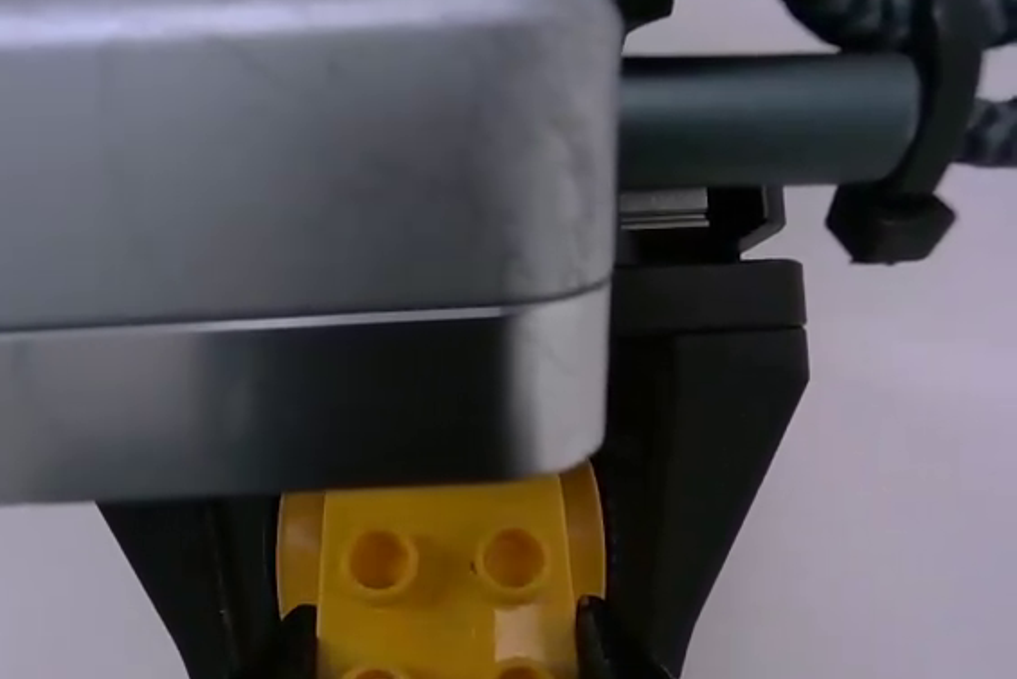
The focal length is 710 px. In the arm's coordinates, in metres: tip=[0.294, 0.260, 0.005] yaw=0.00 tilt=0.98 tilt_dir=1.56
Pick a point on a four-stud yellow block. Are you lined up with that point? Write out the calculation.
Four-stud yellow block: at (450, 636)
Going straight down, the gripper lands at: (448, 643)
Gap right in the image ≈ 0.000 m
Gap up in the image ≈ -0.001 m
Image right, in the arm's axes = (cos(yaw), sin(yaw)) = (cos(0.00), sin(0.00)) = (1.000, 0.000)
Image up, in the arm's axes = (-sin(yaw), cos(yaw)) = (0.000, 1.000)
Move = gap right * image right + gap up * image up = 0.000 * (1.000, 0.000) + (-0.001) * (0.000, 1.000) = (0.000, -0.001) m
Goal = tip + move = (0.294, 0.260) + (0.000, -0.001) = (0.294, 0.259) m
Length of the move = sqrt(0.000^2 + (-0.001)^2) = 0.001 m
Lined up (within 0.02 m)? 0.001 < 0.02, so yes
